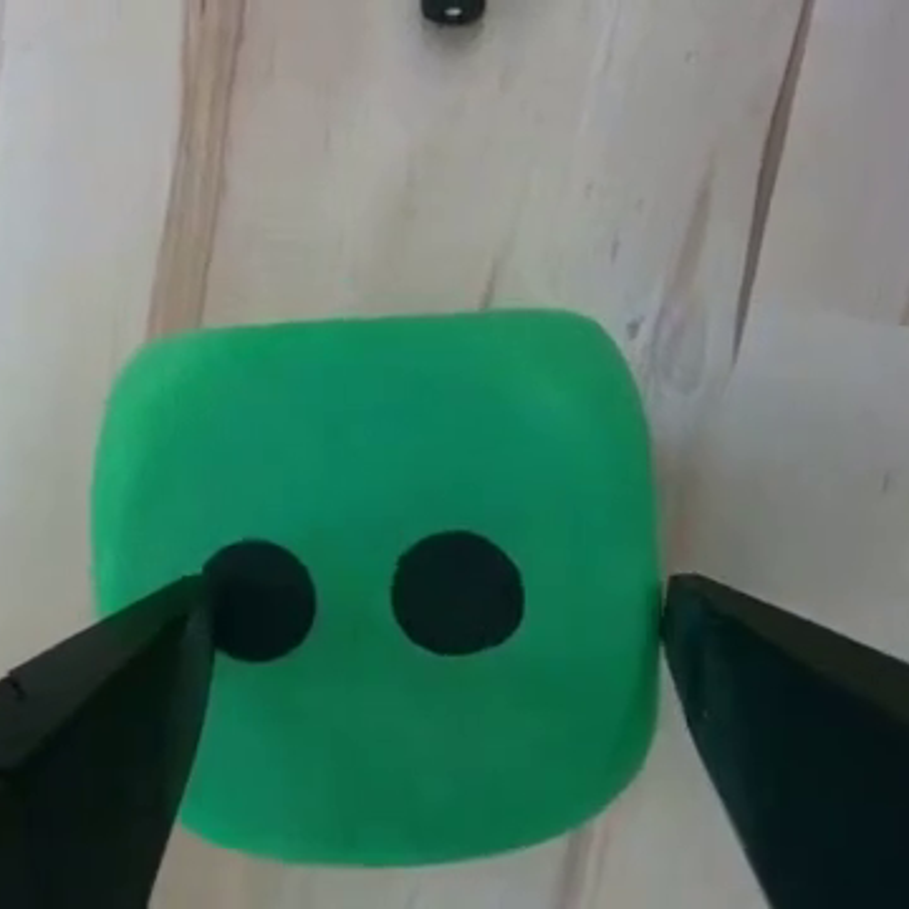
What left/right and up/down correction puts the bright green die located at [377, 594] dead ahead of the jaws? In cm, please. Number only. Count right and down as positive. [-0.9, -0.2]
